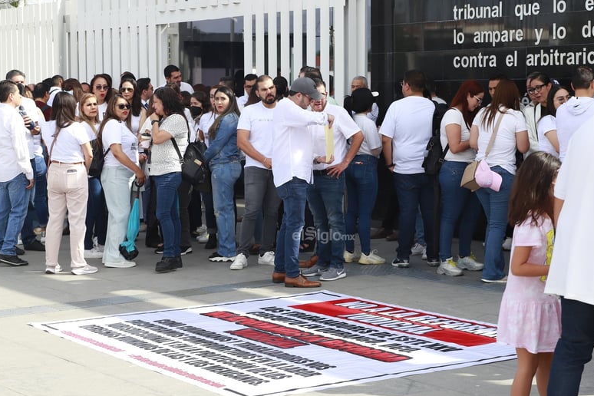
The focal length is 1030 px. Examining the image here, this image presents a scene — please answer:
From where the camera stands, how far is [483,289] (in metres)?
8.91

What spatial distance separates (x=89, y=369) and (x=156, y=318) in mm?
1484

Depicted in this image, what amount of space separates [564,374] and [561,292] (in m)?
0.35

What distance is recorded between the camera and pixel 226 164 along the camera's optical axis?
403 inches

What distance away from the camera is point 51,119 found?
9745mm

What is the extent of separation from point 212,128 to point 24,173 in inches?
77.0

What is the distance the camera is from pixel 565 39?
420 inches

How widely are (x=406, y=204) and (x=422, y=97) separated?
105cm

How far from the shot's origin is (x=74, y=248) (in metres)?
9.71

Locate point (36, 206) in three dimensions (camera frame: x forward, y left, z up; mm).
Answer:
(11832, 2994, -93)

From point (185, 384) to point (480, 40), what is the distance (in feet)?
22.5

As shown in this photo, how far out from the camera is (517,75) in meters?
11.1

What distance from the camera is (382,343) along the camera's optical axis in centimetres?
687

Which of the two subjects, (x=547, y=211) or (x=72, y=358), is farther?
(x=72, y=358)

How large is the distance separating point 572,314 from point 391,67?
848 centimetres

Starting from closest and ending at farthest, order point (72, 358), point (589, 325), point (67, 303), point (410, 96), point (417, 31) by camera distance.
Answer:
point (589, 325) < point (72, 358) < point (67, 303) < point (410, 96) < point (417, 31)

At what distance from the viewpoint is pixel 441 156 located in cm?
961

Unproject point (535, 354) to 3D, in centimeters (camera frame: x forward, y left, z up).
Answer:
(476, -110, -72)

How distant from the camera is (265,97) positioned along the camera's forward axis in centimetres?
973

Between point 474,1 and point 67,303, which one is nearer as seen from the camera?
point 67,303

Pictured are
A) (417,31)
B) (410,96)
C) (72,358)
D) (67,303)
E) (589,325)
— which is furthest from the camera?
(417,31)

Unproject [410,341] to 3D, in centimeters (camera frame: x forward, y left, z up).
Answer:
(690, -76, -96)
